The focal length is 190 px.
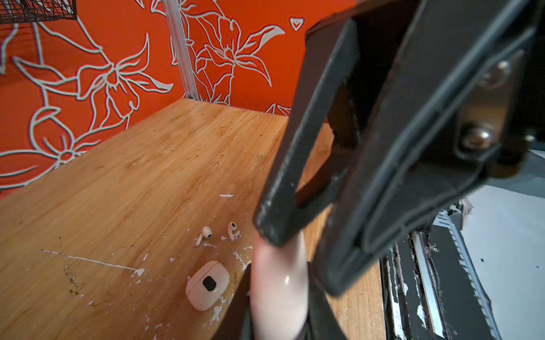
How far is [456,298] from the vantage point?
267 mm

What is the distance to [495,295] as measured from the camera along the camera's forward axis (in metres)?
0.271

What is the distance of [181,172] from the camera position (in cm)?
44.9

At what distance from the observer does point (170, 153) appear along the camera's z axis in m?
0.500

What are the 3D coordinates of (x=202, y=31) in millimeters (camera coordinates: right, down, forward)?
(-266, -454, 693)

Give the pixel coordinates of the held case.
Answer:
(278, 291)

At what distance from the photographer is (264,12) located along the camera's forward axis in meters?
0.600

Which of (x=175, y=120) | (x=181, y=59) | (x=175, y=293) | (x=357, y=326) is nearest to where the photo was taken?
(x=357, y=326)

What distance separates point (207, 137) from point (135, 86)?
0.302 metres

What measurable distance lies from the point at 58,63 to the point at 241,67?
0.482 m

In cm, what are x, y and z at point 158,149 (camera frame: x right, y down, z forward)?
(-31.5, -3.9, 51.3)

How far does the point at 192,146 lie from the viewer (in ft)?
1.728

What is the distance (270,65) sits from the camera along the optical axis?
68.3 centimetres

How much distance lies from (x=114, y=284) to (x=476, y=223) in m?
0.617

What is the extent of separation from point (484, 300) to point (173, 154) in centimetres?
64.0

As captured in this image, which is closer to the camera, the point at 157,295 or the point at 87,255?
the point at 157,295

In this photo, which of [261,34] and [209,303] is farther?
[261,34]

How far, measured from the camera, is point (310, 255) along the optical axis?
0.304m
